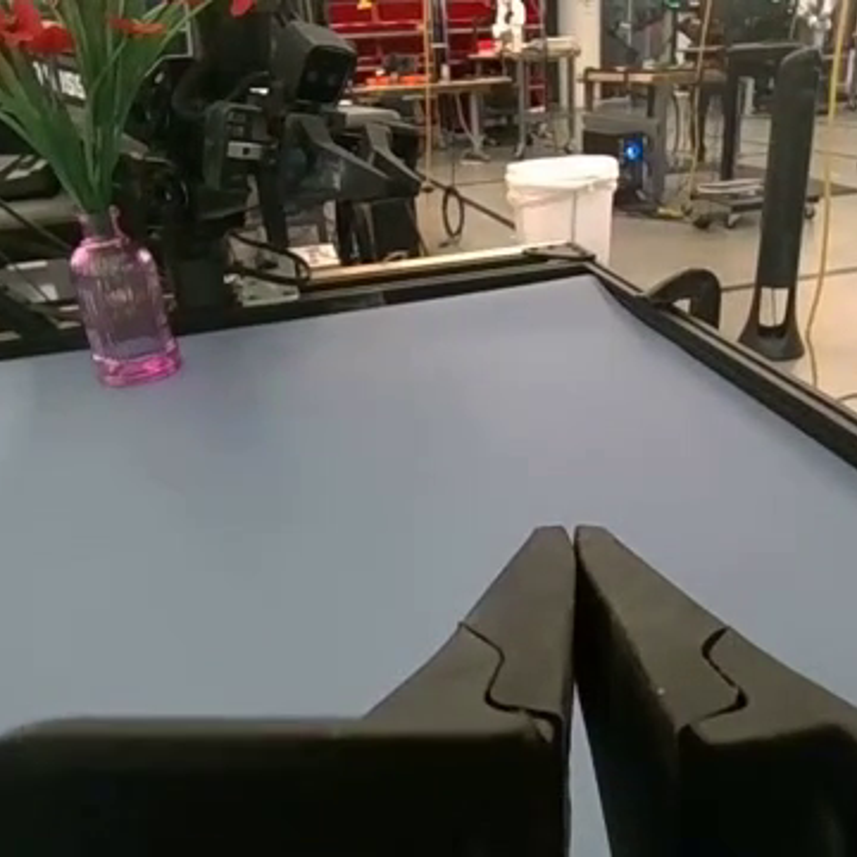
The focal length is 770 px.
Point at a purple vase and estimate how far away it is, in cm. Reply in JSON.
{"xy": [134, 346], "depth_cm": 57.8}
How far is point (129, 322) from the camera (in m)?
0.571
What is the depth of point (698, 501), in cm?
41.0
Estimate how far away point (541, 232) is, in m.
3.262
